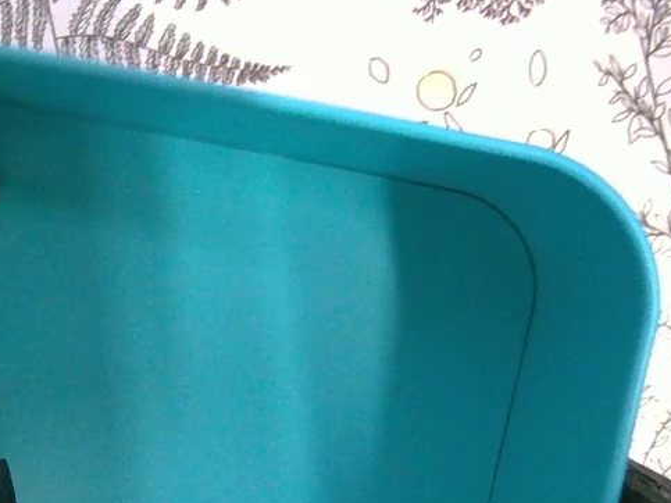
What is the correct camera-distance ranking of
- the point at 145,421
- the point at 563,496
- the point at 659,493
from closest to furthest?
the point at 659,493, the point at 563,496, the point at 145,421

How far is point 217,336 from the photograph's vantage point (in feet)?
0.44

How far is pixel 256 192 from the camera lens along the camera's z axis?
0.14 metres

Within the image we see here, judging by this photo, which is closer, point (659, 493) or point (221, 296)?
point (659, 493)

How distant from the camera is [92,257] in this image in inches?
5.32

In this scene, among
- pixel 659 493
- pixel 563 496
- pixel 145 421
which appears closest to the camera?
pixel 659 493

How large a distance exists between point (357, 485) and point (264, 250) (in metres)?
0.06

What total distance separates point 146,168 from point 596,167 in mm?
101

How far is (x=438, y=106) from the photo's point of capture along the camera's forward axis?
0.14 metres

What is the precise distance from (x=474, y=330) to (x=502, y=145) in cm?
5.6

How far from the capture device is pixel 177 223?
13.5 centimetres

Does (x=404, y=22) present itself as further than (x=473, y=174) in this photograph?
Yes

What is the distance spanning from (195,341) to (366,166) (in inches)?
2.16

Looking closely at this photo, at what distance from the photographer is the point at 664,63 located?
141 millimetres

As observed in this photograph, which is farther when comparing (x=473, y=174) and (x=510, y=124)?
(x=510, y=124)

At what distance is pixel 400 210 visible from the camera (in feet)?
0.44

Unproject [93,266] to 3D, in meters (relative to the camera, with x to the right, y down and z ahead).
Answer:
(-0.056, 0.003, 0.135)

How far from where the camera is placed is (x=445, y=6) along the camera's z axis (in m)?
0.14

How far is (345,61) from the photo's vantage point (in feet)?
0.46

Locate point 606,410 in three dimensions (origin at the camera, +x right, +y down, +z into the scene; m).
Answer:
(0.040, 0.024, 0.092)

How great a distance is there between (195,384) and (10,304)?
0.05 meters

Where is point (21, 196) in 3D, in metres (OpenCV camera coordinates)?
(-0.074, -0.013, 0.135)

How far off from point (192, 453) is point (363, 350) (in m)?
0.05
